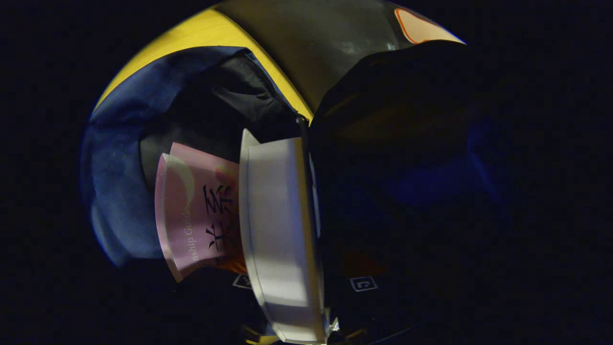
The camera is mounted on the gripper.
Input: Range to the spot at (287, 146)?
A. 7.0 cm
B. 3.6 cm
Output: A.
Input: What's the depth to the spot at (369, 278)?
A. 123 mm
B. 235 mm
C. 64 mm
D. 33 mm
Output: C.
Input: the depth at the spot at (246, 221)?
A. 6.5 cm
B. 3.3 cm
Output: A.
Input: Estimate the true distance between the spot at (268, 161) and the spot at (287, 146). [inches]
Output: 0.5 in.
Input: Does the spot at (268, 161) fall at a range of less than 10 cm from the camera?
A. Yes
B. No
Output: A.
